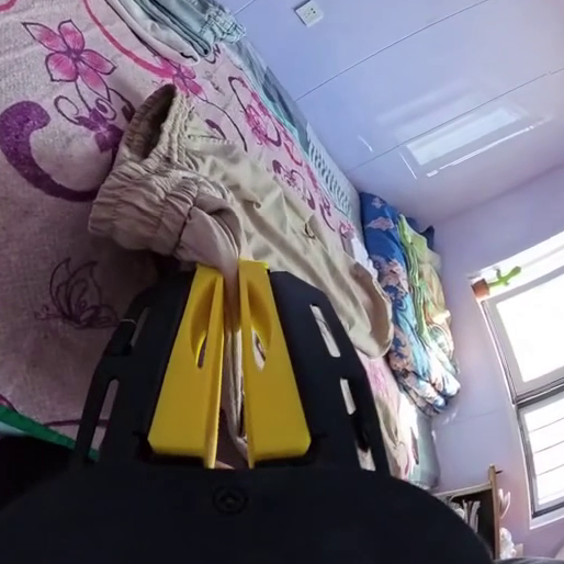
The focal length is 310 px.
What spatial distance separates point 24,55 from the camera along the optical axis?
24.8cm

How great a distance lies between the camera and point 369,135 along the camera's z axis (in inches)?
85.96

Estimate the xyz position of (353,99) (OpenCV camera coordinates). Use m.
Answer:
(0.554, -1.293, 1.964)

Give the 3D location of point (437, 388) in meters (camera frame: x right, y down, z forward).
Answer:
(0.943, 0.642, 1.695)

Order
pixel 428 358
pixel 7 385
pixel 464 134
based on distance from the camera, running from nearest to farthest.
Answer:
pixel 7 385, pixel 428 358, pixel 464 134

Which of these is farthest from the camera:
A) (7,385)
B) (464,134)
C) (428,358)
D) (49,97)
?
(464,134)

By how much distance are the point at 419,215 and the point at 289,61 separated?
1812 millimetres

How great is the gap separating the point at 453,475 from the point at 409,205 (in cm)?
220.5

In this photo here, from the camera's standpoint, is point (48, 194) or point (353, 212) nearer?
point (48, 194)

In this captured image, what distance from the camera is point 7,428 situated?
0.221m

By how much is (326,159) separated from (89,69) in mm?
1842

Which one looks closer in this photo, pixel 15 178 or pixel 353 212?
pixel 15 178

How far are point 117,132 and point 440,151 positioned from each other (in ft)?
8.451

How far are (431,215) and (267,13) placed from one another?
87.81 inches

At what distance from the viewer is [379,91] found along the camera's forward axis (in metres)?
1.905

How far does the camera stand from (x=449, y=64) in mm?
1689

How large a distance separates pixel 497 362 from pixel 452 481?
2.951ft

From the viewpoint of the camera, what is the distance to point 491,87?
5.805 ft

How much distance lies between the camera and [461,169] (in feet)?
7.761

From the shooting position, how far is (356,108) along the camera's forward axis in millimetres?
2018

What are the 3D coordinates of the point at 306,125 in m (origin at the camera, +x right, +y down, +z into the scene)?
(0.184, -1.013, 1.860)

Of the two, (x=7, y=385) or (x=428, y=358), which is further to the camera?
(x=428, y=358)

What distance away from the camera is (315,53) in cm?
171.5
